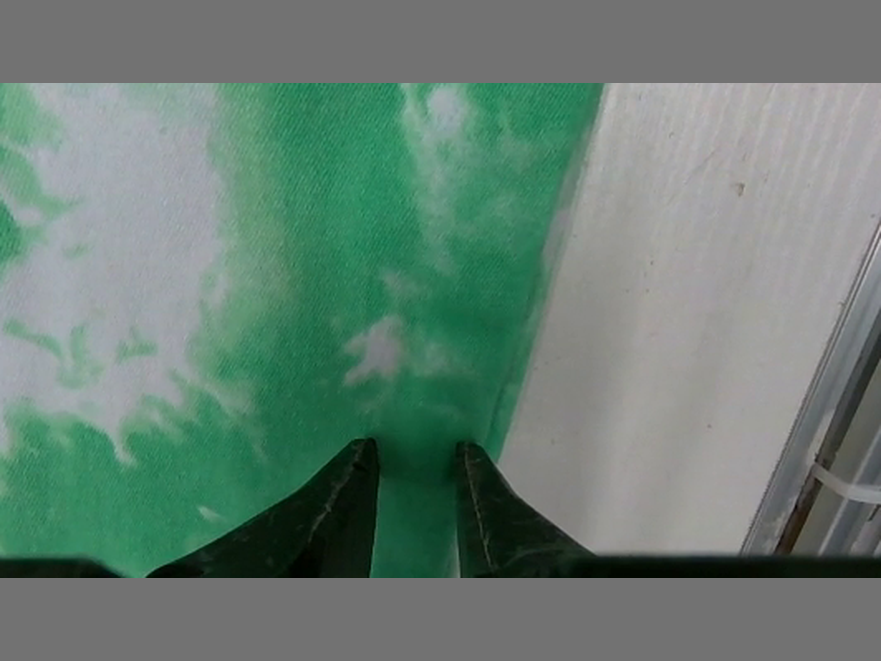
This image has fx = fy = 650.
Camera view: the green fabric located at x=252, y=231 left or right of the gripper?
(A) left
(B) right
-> A
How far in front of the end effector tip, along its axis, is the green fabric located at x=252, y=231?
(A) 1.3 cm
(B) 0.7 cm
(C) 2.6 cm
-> C
